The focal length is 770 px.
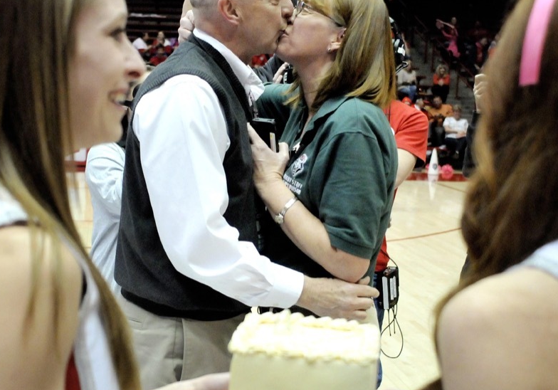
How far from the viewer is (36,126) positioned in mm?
999

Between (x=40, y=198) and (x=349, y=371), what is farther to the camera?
(x=349, y=371)

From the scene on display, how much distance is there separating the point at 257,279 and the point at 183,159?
37 centimetres

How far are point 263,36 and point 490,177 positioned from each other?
132 centimetres

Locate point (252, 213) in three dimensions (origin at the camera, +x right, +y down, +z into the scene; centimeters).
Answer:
(-8, 5, 220)

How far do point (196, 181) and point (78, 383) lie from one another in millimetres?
954

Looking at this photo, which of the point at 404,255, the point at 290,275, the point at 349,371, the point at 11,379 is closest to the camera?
the point at 11,379

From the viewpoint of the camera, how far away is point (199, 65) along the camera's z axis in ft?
6.78

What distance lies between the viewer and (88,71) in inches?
41.7

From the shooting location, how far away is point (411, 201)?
34.4 feet

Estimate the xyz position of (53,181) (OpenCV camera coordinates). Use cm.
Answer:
(-30, -2, 102)

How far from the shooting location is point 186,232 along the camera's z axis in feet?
6.31

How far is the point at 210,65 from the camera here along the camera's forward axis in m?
2.11

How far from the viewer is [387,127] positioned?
7.46 ft

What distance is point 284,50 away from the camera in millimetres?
2439

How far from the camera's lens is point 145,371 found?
83.7 inches

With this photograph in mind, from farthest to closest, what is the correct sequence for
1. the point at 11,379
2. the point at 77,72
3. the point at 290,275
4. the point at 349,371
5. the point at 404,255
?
the point at 404,255, the point at 290,275, the point at 349,371, the point at 77,72, the point at 11,379

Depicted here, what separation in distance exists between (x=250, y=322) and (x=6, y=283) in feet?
2.21

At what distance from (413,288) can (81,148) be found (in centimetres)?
515

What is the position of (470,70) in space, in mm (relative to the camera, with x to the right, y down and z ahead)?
(4186, -2722, 16851)

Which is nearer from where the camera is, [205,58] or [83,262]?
[83,262]

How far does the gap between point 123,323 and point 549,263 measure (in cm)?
57

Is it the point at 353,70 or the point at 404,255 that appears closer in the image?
the point at 353,70
